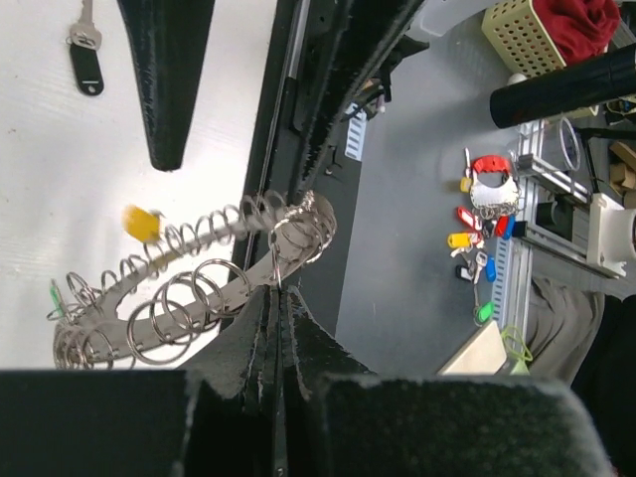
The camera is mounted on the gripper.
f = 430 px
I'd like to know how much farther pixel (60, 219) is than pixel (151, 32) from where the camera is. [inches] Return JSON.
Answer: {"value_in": 9.8}
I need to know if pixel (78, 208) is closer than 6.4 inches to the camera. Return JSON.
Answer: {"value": false}
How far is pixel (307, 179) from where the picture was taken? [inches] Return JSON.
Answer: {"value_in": 4.8}
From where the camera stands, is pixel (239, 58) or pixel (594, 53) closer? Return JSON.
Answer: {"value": "pixel (239, 58)"}
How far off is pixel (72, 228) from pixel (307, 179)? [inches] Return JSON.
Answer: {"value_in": 12.2}
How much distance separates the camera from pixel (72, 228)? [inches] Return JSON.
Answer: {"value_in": 13.9}
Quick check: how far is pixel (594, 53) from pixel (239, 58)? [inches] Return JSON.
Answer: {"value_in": 27.2}
